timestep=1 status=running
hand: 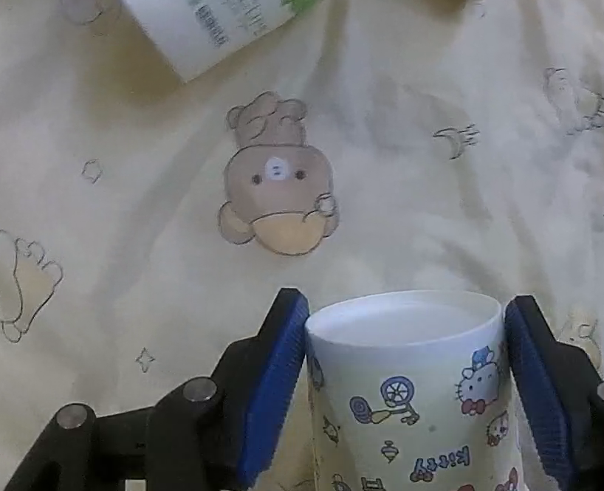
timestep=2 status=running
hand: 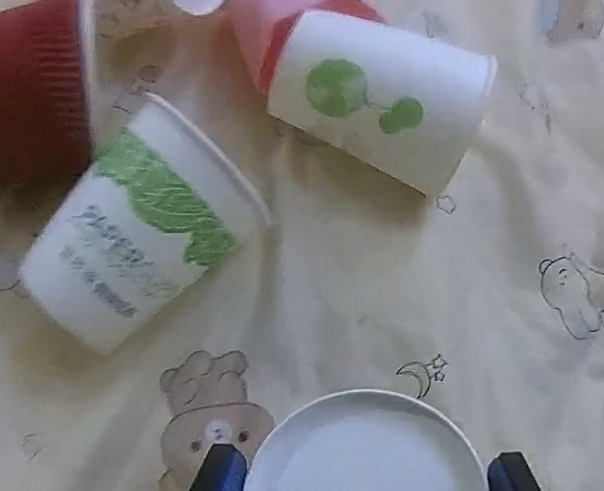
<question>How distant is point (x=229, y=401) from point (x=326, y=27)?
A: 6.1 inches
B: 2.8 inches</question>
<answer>A</answer>
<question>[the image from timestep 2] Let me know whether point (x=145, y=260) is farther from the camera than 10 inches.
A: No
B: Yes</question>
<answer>A</answer>
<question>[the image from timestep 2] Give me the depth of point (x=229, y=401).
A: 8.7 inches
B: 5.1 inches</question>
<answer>A</answer>
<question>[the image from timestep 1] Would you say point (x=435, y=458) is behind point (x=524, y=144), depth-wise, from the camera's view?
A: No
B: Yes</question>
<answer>A</answer>
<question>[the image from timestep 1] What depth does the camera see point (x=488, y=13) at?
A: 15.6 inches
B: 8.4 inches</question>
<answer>B</answer>
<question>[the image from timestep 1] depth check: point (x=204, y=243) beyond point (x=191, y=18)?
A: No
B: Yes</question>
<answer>B</answer>
